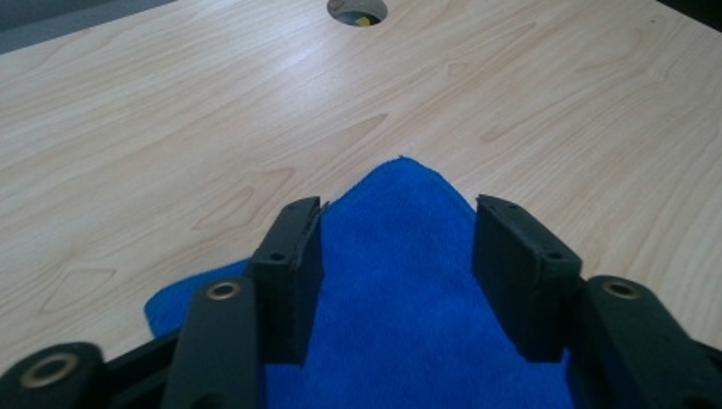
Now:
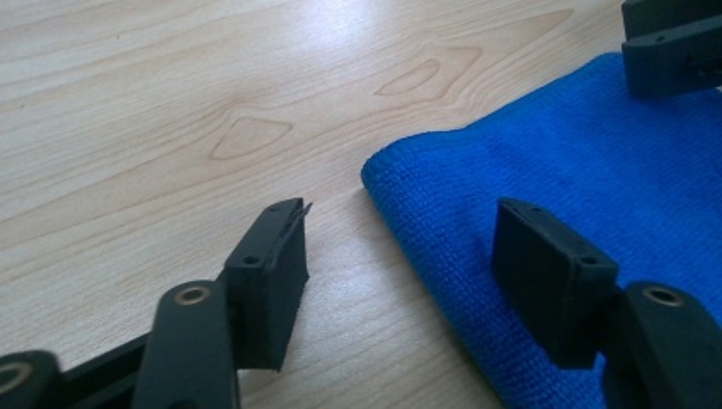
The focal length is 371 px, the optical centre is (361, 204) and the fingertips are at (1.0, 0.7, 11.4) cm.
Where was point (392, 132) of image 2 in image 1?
[200, 263]
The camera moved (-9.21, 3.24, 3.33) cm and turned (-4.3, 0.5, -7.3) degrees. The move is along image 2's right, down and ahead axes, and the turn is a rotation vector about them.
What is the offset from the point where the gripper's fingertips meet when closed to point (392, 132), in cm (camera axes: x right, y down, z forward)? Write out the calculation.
Match in image 1: (200, 263)
Lens distortion: small
Corrected for the turn = (200, 263) rotated by (4.3, -0.5, 7.3) degrees = (193, 214)
Shift in x = 193 - 392 = -199 px
Pixels from centre = 193 - 361 = -168 px
Depth = (focal length × move right - pixels from centre × move ahead) / shift = (371 × (-9.21) - (-168) × 3.33) / (-199) = (-3416.91 - (-559.44)) / (-199) = -2857.47 / (-199) = 14.4 cm
Right of the camera = (x - centre x) × depth / focal length = (392 - 361) × 14.4 / 371 = 1.2 cm
Down from the camera = (y - centre y) × depth / focal length = (132 - 204) × 14.4 / 371 = -2.8 cm
Offset = (right, down, depth) - fingertips = (1.2, -2.8, 14.4) - (1.0, 0.7, 11.4) = (0.2, -3.5, 3.0) cm
If I closed now, would that point be between the fingertips? no
